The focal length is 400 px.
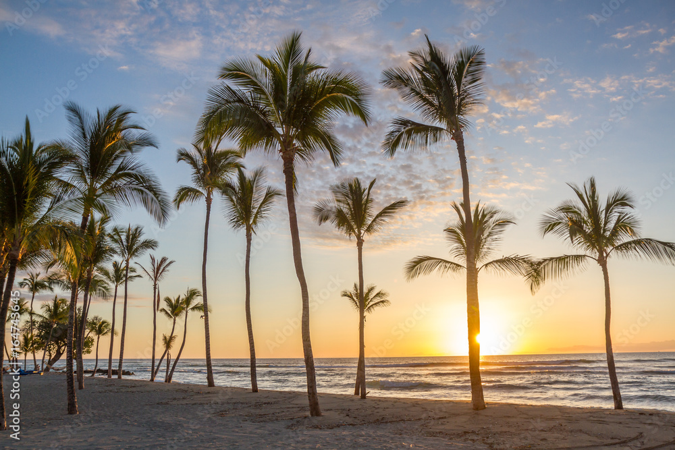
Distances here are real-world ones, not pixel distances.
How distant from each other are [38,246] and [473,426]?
40.2 feet

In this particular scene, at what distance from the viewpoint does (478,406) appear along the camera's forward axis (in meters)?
11.3

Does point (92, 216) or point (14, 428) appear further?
point (92, 216)

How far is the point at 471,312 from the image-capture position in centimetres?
1157

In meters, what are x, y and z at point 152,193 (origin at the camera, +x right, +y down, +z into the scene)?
(-6.21, -1.06, 13.51)

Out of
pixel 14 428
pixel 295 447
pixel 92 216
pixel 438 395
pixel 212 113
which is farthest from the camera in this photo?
pixel 438 395

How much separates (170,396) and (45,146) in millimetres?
11835

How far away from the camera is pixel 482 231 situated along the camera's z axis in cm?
1488

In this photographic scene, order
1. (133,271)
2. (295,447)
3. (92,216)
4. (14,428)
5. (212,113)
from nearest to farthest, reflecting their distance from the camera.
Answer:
(295,447)
(14,428)
(212,113)
(92,216)
(133,271)

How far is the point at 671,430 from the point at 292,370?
2627 inches

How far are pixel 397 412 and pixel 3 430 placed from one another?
9.52 metres

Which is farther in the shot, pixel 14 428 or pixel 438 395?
pixel 438 395

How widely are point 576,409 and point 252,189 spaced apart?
15211mm

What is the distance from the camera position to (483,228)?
14.9 metres

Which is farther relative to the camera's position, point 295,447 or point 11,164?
point 11,164

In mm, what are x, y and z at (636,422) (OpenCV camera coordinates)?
(7101, 4686, 9586)

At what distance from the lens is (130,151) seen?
43.8 ft

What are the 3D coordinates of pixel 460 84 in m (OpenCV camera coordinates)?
(3.74, -4.26, 12.23)

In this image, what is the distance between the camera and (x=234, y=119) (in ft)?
38.0

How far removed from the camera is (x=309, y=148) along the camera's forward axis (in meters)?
12.6

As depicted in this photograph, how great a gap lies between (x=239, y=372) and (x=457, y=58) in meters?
65.0

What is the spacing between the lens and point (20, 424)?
33.2 feet

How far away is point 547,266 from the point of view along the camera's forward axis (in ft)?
48.3
